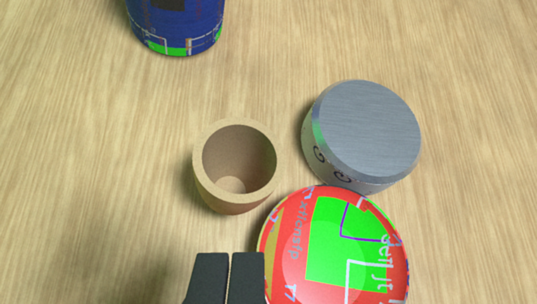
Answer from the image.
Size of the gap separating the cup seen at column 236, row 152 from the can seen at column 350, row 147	4.0 centimeters
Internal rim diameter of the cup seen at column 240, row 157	4.0 centimeters
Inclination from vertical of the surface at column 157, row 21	0°
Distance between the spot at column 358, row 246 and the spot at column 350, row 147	6.8 centimeters
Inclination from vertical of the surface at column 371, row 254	56°
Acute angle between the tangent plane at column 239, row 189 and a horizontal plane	0°
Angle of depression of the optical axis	63°
